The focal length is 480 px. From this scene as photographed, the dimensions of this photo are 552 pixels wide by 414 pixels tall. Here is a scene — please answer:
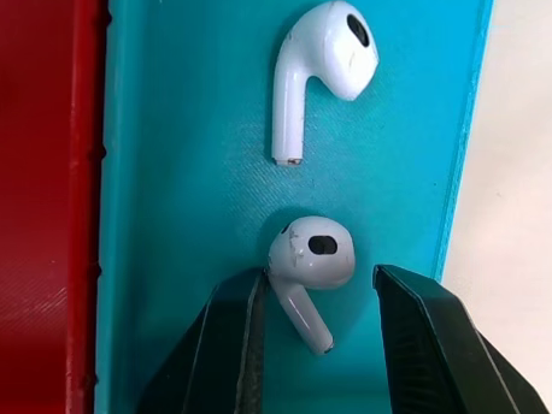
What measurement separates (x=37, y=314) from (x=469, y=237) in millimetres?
115

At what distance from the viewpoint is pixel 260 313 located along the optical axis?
8.4 centimetres

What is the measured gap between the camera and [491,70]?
4.85 inches

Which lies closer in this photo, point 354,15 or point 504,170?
point 354,15

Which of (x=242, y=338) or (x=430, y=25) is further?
(x=430, y=25)

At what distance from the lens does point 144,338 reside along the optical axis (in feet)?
0.317

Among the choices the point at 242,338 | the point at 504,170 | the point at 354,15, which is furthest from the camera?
the point at 504,170

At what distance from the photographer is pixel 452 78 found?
0.376ft

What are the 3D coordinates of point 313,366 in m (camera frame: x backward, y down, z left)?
(-0.105, 0.036, -0.009)

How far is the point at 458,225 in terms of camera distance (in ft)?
0.432

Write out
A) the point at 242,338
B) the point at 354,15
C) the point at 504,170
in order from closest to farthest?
the point at 242,338 < the point at 354,15 < the point at 504,170

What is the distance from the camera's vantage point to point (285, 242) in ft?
0.317

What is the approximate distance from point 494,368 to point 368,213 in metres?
0.057

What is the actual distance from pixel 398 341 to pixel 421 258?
0.045 m

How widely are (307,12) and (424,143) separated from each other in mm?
43

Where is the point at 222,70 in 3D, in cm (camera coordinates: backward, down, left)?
(-10.0, -2.8, 1.1)

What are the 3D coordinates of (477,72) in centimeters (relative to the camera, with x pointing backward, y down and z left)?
(-11.9, -3.4, -5.1)

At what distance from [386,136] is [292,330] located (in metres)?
0.050

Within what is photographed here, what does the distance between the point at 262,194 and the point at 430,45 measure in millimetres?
54

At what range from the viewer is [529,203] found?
138 millimetres

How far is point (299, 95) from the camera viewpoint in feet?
0.308

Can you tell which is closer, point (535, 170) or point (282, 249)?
point (282, 249)

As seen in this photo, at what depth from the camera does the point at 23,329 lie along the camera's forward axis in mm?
110
